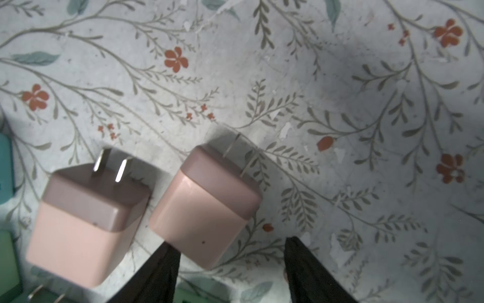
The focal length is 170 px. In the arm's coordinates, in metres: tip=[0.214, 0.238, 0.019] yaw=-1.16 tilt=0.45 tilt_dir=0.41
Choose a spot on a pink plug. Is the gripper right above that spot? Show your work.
Pink plug: pixel (207, 207)
Going straight down, the gripper lands at: (237, 234)
Gap right in the picture ≈ -0.014 m
Gap up in the picture ≈ 0.025 m
Picture right, in the arm's axes = (cos(yaw), sin(yaw)) = (cos(-1.16), sin(-1.16)) = (0.399, -0.917)
Picture up, in the arm's axes = (-sin(yaw), cos(yaw)) = (0.917, 0.399)
Move = gap right * picture right + gap up * picture up = -0.014 * (0.399, -0.917) + 0.025 * (0.917, 0.399) = (0.017, 0.023) m
Goal = tip + move = (0.214, 0.238) + (0.017, 0.023) = (0.231, 0.261) m
Length of the move = sqrt(0.017^2 + 0.023^2) = 0.029 m
Lined up (within 0.02 m)? 0.029 >= 0.02, so no
